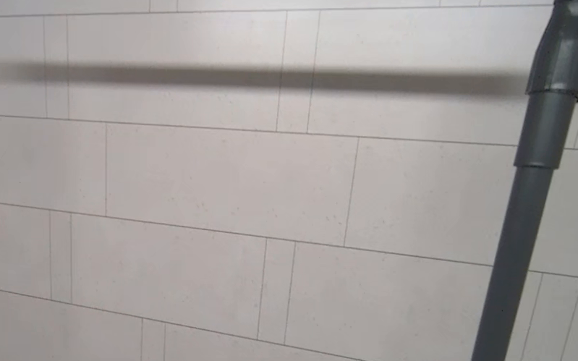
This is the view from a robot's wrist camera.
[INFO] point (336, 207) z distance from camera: 61 centimeters.
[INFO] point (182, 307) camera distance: 64 centimeters.
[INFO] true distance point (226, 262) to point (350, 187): 18 centimeters.
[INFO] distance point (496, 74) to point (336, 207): 21 centimeters.
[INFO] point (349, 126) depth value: 61 centimeters.
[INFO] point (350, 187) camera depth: 61 centimeters.
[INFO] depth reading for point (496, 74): 59 centimeters.
